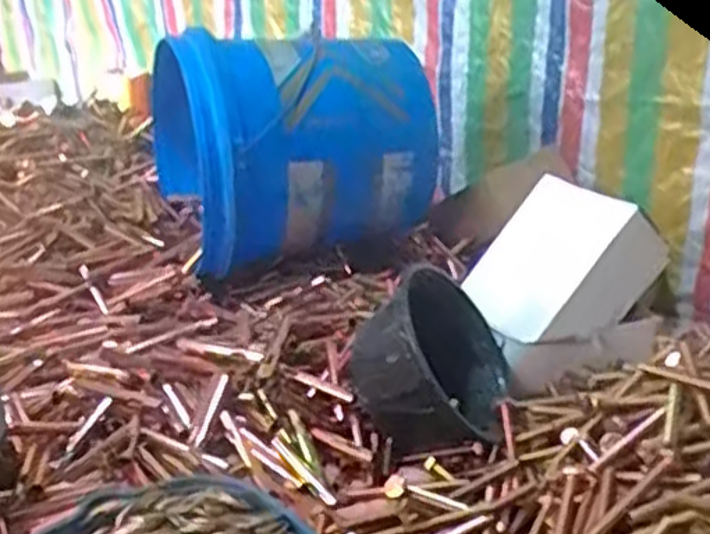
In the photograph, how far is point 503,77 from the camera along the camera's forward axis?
118.5 cm

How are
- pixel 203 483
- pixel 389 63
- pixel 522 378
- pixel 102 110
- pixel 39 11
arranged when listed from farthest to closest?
pixel 39 11
pixel 102 110
pixel 389 63
pixel 522 378
pixel 203 483

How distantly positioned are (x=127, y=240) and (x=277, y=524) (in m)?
0.551

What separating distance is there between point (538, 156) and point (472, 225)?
0.126 meters

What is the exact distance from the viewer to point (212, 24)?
1.679m

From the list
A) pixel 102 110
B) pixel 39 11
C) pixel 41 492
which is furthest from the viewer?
pixel 39 11

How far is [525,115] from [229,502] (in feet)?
2.386

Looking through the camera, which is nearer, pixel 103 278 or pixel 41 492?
pixel 41 492

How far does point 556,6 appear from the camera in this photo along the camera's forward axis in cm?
109.2

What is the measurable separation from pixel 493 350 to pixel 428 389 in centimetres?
11.7

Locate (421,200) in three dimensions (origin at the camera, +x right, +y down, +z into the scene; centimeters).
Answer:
(7.4, -7.5, 100.7)

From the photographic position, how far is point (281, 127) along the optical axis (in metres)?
0.915

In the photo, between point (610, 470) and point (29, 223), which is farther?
point (29, 223)

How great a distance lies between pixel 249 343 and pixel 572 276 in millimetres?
313

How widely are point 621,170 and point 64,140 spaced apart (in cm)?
81.1

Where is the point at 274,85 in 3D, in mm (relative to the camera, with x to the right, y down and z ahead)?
(-82, -186, 920)

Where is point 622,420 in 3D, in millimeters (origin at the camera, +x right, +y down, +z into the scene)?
(199, 114, 668)

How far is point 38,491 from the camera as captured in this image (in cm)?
68.2

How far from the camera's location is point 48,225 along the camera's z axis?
3.536 feet

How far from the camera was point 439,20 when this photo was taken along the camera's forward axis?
1.265m

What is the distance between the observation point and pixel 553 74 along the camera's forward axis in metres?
1.126

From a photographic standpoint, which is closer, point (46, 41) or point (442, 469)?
point (442, 469)

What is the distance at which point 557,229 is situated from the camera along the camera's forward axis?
2.940 ft
